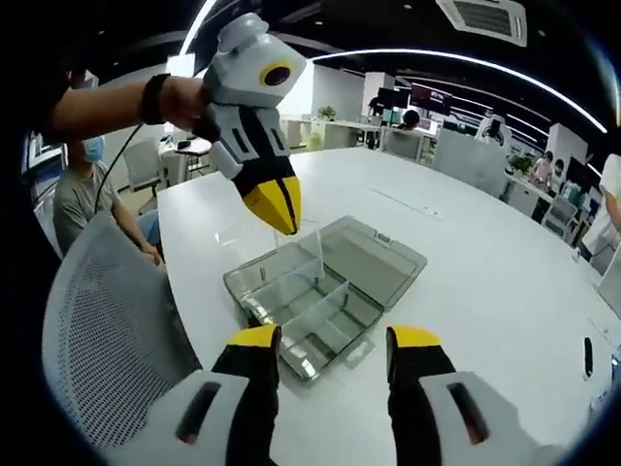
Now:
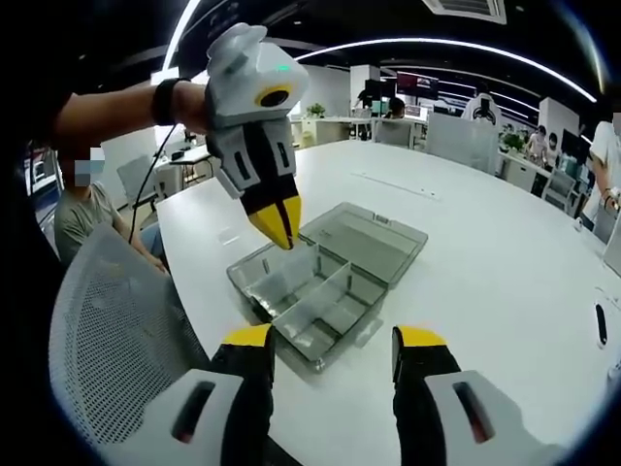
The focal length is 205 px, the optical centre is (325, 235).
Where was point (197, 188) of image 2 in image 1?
[199, 181]
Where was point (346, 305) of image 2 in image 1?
[342, 324]
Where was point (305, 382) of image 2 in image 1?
[297, 398]
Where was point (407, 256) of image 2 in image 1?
[405, 279]
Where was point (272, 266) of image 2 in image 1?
[268, 275]
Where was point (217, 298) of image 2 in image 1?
[212, 301]
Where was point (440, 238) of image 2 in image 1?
[438, 260]
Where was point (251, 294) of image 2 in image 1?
[247, 304]
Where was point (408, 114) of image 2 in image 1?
[418, 126]
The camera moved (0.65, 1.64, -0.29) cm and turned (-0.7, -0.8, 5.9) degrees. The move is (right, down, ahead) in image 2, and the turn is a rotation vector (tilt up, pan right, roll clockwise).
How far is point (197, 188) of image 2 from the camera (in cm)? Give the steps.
In image 1: (199, 181)
Lens distortion: too large to triangulate
Estimated depth ≈ 63.8 cm
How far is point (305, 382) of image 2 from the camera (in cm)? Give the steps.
In image 1: (297, 398)
Lens distortion: too large to triangulate
Estimated depth ≈ 16.3 cm
